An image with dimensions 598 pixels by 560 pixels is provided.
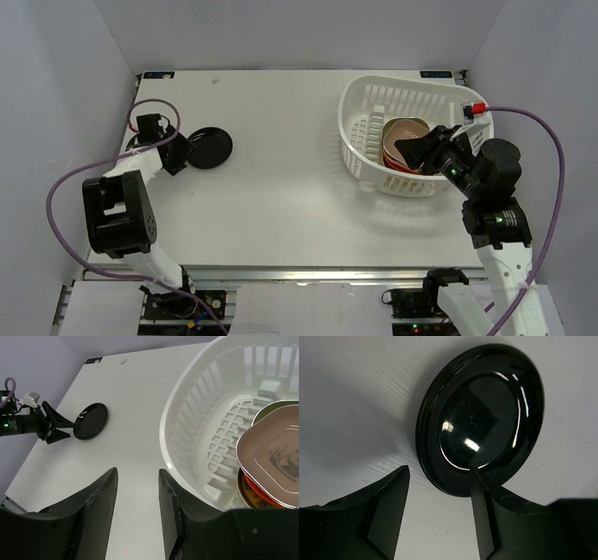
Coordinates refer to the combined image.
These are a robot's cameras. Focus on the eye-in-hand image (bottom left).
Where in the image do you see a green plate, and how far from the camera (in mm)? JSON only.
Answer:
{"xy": [277, 405], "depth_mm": 350}

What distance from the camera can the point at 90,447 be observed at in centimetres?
66.0

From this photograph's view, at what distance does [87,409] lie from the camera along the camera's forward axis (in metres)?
0.75

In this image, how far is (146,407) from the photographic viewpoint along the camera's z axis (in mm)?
624

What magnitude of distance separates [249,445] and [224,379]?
0.18m

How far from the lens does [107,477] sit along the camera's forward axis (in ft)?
0.39

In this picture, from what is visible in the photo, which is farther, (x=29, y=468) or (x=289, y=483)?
(x=29, y=468)

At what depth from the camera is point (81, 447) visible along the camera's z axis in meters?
0.68

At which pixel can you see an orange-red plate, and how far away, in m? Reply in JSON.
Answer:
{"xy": [255, 489], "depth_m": 0.312}

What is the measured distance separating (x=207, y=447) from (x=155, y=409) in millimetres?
214

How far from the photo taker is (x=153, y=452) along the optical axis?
53.4 centimetres

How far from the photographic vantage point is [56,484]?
655 mm

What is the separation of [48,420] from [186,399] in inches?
16.79

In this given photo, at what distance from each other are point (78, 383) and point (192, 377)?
667mm

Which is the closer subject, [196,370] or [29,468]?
[196,370]

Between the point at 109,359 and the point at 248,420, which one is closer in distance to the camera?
the point at 248,420

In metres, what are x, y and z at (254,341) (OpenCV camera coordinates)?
(0.194, -0.198, 0.374)

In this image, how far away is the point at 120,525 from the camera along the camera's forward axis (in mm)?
479

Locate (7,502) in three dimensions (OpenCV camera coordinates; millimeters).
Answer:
(-547, 208, 756)

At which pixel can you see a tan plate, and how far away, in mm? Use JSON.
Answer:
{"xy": [280, 457], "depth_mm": 315}
